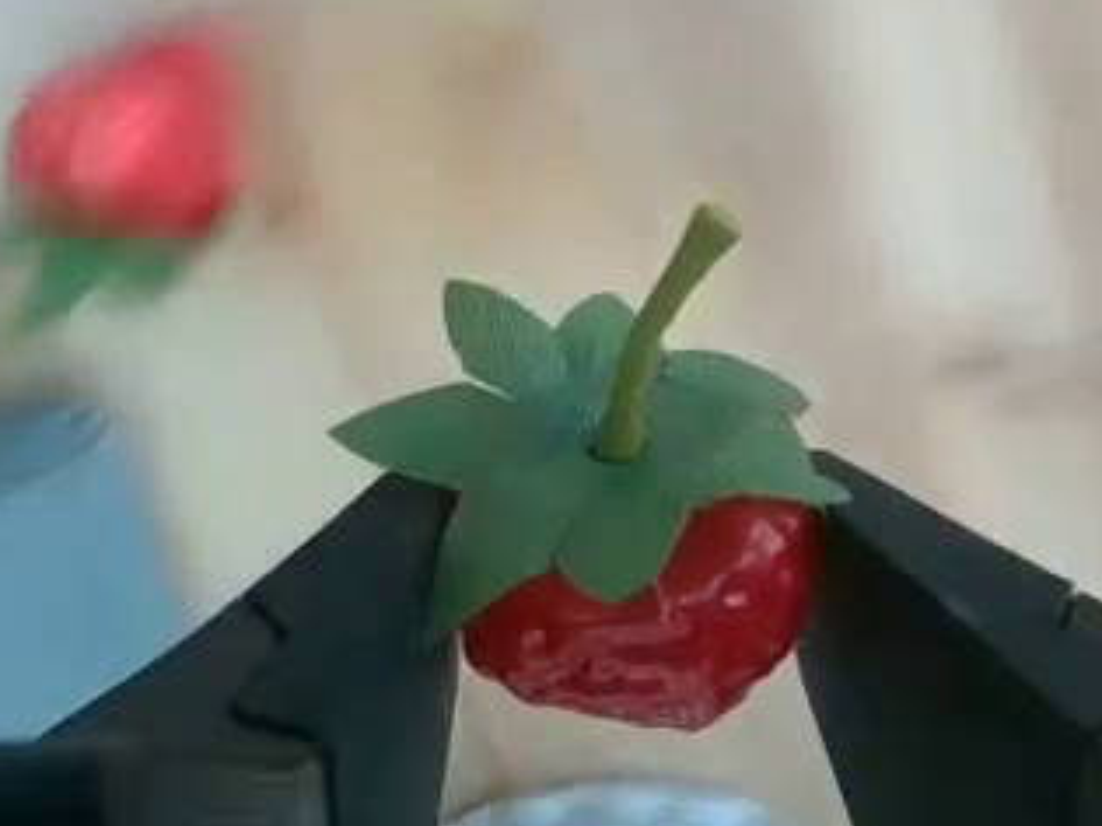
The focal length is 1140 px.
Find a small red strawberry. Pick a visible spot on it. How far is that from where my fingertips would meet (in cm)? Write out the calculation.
Where the fingertips would meet: pixel (653, 495), depth ~ 10.9 cm
Small red strawberry: pixel (634, 621), depth ~ 8.3 cm
Forward = object depth - fingertip depth = 8.3 - 10.9 = -2.6 cm
Right of the fingertips ~ -0.4 cm
Down from the fingertips ~ 0.5 cm
Straight-line distance = sqrt(forward**2 + right**2 + down**2) = sqrt((-2.6)**2 + (-0.4)**2 + 0.5**2) = 2.7 cm
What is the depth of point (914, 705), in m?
0.08
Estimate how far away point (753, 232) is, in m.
0.18
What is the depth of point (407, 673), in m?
0.07
